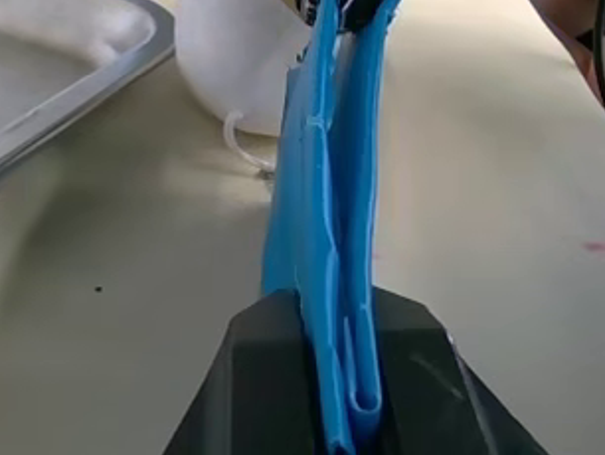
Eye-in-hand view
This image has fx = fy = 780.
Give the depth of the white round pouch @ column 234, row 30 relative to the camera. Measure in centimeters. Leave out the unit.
25.2
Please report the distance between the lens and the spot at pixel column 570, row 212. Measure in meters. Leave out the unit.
0.286
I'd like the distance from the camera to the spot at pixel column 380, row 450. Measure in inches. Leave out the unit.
2.6
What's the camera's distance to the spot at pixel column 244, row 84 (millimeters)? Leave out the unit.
252
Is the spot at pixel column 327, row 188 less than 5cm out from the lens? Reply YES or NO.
NO
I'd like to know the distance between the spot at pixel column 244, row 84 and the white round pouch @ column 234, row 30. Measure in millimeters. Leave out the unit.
18
